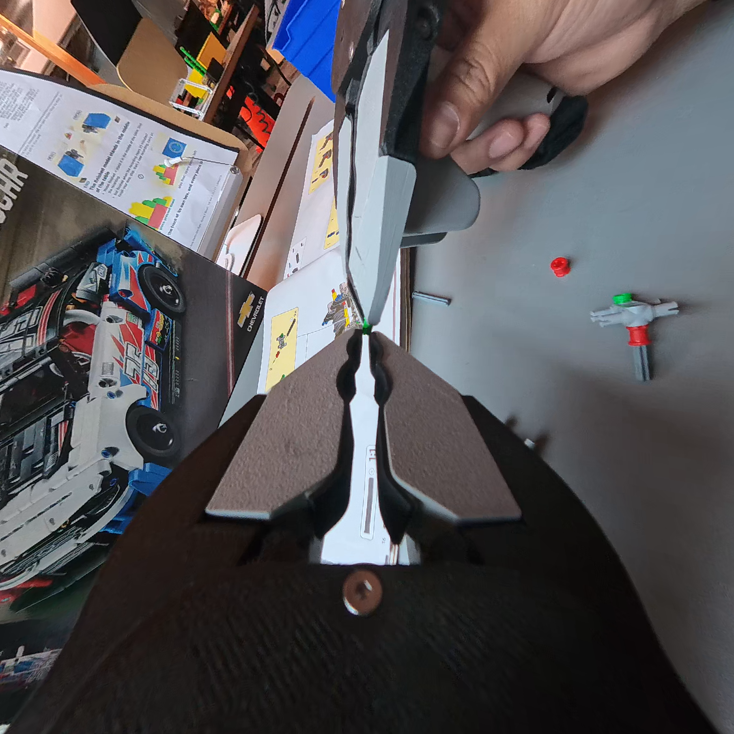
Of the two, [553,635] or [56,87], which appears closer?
[553,635]

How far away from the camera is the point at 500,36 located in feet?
0.392

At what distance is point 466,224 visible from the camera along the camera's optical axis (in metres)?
0.149

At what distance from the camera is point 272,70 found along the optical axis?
12.367ft

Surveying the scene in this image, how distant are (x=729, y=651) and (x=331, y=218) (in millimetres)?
392

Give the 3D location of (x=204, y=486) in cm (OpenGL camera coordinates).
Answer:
(-3.5, -2.6, -7.0)

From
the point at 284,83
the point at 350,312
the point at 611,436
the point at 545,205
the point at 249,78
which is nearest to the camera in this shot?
the point at 611,436

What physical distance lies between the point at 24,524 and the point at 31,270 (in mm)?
224

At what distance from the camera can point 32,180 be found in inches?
10.45

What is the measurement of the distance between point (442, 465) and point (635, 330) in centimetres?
11.2

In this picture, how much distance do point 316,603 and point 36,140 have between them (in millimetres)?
642

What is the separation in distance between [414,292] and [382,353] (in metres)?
0.136

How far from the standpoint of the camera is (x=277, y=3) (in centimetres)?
241.0

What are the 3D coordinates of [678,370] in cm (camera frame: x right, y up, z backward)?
(12.4, -0.1, -13.0)

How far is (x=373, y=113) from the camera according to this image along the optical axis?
121 mm

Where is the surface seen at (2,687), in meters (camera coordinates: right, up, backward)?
(-0.304, -0.268, -0.274)

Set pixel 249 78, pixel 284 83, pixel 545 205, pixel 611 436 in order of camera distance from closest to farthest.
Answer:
pixel 611 436 → pixel 545 205 → pixel 249 78 → pixel 284 83

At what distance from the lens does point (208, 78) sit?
176.1 centimetres

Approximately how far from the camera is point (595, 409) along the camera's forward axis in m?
0.144

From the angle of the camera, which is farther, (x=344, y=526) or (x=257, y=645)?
(x=344, y=526)

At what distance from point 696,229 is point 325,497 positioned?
0.188 meters

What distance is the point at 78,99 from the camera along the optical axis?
1.442 feet
